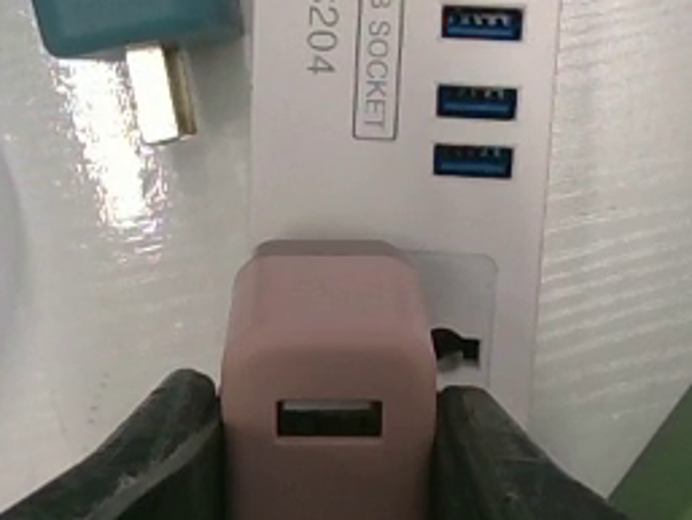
[request] What's the range from the camera to the point at (372, 216)?
[reply] 17.1 cm.
[request] distance from camera to the point at (647, 297)?
[reply] 20.1 cm.
[request] Camera distance of the point at (170, 394)?
[reply] 12.9 cm.
[request] Determine whether the point at (661, 348) is positioned farther from the camera than the point at (475, 499).
[reply] Yes.
[request] How far does the point at (407, 375) lie from the point of view of this shot?
[reply] 12.4 cm.
